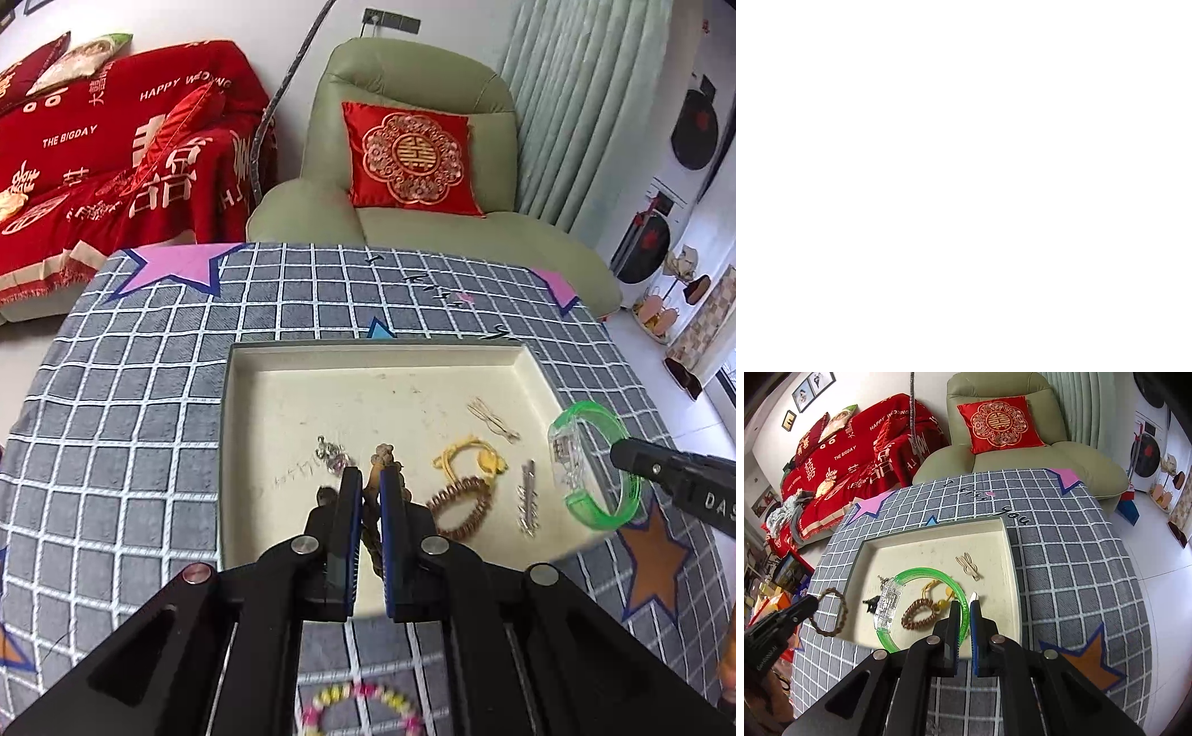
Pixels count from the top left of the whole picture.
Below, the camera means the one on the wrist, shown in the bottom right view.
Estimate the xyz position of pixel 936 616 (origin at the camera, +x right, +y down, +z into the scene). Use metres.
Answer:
(-0.037, 0.073, 0.230)

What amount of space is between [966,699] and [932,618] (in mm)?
122

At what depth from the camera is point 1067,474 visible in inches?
14.50

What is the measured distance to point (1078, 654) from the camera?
165mm

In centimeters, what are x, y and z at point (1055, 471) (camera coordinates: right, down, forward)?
(26.1, -26.2, 38.6)

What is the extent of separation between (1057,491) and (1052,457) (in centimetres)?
46.5

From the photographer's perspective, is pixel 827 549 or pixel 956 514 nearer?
pixel 956 514

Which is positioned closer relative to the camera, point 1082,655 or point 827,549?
point 1082,655

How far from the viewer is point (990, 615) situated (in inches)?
8.79

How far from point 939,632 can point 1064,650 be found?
0.606ft

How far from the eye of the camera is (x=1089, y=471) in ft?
1.60

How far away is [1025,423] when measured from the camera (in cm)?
66.0

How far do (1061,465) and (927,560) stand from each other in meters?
0.68

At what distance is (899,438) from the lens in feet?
2.38

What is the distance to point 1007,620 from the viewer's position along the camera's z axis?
0.704 feet

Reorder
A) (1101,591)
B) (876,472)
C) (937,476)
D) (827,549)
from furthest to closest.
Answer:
(876,472)
(937,476)
(827,549)
(1101,591)

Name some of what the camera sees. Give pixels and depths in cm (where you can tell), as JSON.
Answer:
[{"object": "black clip", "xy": [871, 603], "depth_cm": 25.5}, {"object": "green translucent bangle", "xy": [923, 574]}, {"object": "brown braided bracelet", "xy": [836, 614]}]

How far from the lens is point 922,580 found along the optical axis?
276 millimetres
